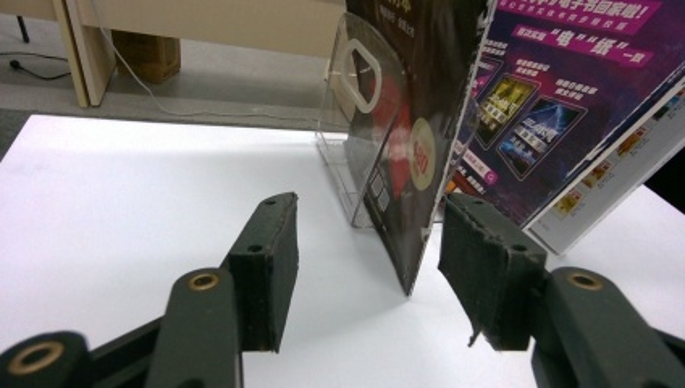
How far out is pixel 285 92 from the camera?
197.7 centimetres

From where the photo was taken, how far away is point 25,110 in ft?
4.259

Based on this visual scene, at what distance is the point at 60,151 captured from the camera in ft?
1.020

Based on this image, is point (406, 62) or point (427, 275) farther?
point (427, 275)

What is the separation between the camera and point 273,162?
0.372 meters

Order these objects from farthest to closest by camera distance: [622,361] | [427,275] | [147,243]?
[427,275], [147,243], [622,361]

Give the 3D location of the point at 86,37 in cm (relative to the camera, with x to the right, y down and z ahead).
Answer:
(-94.7, -58.1, 129.0)

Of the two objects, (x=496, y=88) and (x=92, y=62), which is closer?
(x=496, y=88)

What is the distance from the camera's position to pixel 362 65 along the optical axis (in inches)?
11.89

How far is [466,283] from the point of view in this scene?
89 mm

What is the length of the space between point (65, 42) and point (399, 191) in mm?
1530

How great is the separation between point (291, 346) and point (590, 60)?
306 mm

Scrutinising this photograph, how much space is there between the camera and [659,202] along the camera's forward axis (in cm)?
53.3

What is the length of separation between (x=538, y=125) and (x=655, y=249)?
0.940ft

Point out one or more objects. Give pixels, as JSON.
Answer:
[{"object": "clear stand", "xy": [359, 122]}]

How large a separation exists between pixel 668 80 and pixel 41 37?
7.657ft

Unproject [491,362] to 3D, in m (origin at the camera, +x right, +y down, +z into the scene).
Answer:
(0.110, 0.123, 0.255)

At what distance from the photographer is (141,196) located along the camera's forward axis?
11.64 inches
